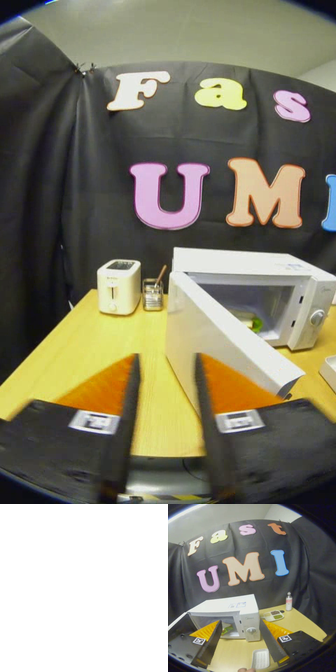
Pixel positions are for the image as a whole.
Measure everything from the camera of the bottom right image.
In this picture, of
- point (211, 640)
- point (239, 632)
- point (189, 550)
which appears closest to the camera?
point (211, 640)

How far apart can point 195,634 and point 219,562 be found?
0.772 metres

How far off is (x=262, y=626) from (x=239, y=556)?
28.85 inches

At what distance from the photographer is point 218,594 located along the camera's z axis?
74.4 centimetres

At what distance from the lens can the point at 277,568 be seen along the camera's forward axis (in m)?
0.747

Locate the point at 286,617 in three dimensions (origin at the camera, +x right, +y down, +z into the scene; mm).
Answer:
(310, 280, 546)

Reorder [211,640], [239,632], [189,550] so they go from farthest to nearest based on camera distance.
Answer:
[189,550] → [239,632] → [211,640]

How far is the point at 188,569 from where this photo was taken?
66.1 centimetres

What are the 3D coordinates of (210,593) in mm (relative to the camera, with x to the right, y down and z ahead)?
(-454, 69, 734)

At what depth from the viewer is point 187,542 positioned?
58.8cm

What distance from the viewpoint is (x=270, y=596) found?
795 mm

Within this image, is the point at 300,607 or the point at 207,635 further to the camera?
the point at 300,607

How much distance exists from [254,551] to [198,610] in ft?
2.522

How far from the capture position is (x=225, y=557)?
0.682 meters

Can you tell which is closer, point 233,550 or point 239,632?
point 239,632

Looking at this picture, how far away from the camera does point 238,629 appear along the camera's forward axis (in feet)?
1.122

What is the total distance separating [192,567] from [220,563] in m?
0.383

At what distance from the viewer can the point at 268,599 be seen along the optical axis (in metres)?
0.800

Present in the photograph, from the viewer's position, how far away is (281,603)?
81.3 centimetres

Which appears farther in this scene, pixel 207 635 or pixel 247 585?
pixel 247 585

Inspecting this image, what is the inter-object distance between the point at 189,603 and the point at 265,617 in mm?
965

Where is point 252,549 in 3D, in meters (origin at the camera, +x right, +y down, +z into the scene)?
(0.020, -0.451, 0.687)

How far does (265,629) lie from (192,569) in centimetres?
98.8
